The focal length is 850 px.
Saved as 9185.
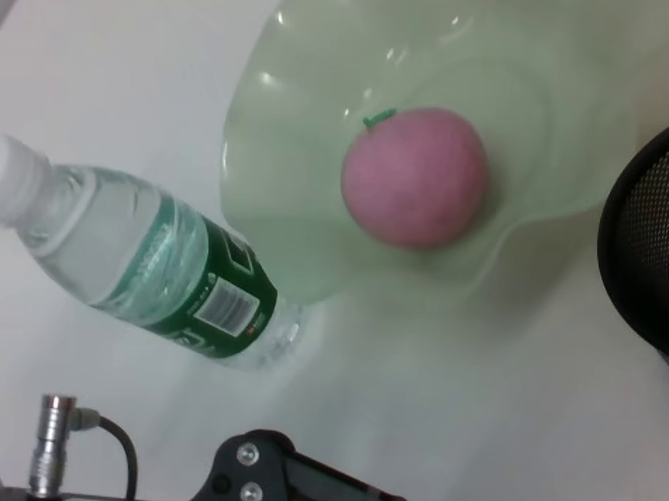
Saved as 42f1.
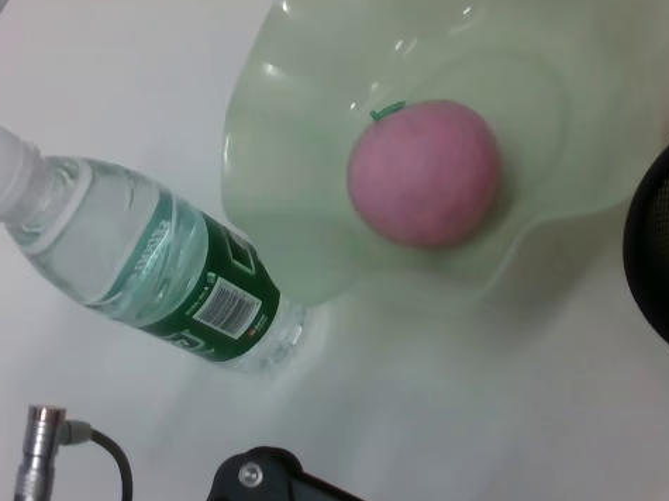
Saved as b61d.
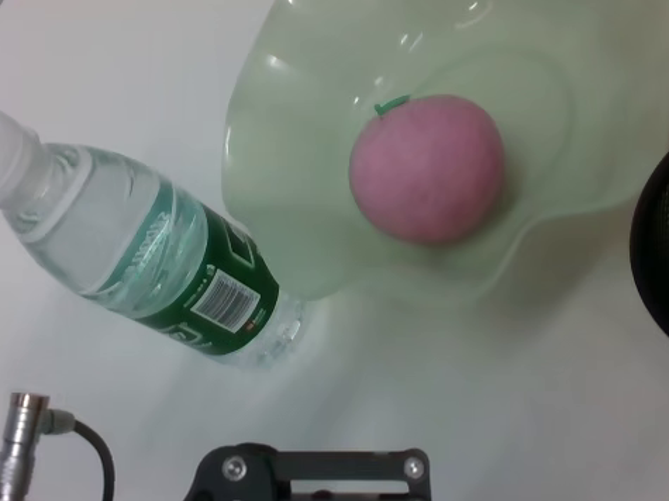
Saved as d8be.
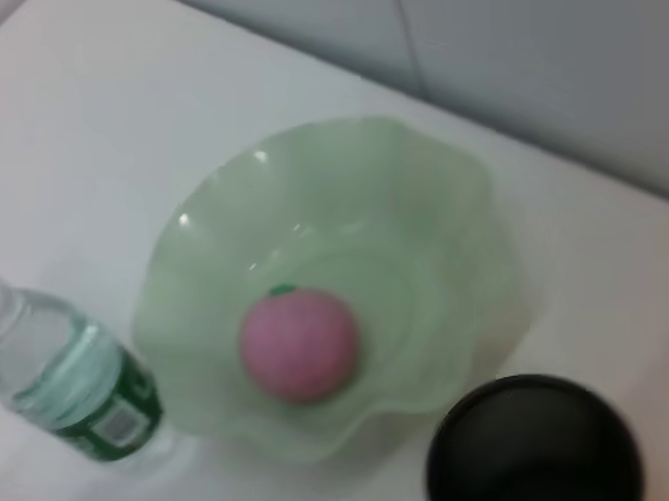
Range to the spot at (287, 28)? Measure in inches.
26.0 in.
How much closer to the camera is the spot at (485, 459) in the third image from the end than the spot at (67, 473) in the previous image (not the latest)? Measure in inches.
4.4 in.
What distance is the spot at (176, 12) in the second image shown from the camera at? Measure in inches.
22.8 in.
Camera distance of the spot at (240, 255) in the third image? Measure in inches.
14.5 in.
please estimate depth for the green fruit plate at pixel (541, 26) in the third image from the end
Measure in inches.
15.9 in.
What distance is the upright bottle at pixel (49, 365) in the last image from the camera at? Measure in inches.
16.0 in.
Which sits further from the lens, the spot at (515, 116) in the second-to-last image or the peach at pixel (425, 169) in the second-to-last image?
The spot at (515, 116) in the second-to-last image.
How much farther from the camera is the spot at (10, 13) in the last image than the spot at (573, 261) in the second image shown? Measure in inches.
17.7 in.
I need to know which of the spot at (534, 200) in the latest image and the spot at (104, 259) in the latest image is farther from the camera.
The spot at (104, 259) in the latest image.
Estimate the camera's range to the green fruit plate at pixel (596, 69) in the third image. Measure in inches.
14.9 in.
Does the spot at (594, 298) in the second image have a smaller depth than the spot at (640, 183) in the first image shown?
No.
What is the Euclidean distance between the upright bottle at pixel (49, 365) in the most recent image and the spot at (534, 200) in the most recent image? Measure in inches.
11.5 in.
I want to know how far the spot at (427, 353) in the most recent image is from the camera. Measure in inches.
18.8 in.
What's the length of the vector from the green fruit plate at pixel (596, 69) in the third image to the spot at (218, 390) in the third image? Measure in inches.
9.1 in.
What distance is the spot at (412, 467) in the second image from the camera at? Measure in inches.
14.0 in.
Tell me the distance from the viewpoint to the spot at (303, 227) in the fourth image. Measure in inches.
21.4 in.
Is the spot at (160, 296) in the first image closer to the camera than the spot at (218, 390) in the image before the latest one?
Yes.
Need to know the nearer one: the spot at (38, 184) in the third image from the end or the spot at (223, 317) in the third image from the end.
The spot at (38, 184) in the third image from the end.
